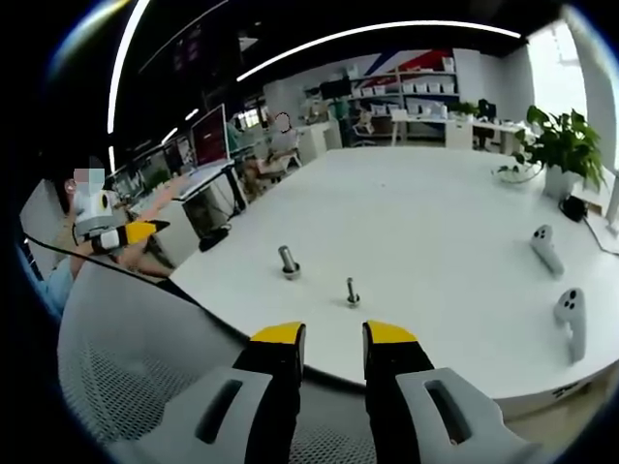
How far from the camera would you say point (421, 339) is?
A: 0.053m
B: 0.108m
C: 0.455m
D: 0.222m
Answer: D: 0.222m
From the camera's viewpoint, is the thick stud at (289, 262) closer in than the thin bolt at (351, 289)?
A: No
B: Yes
Answer: A: No
From where this photo was taken, how far away is point (415, 94)?
A: 3.899m
B: 0.808m
C: 1.775m
Answer: A: 3.899m
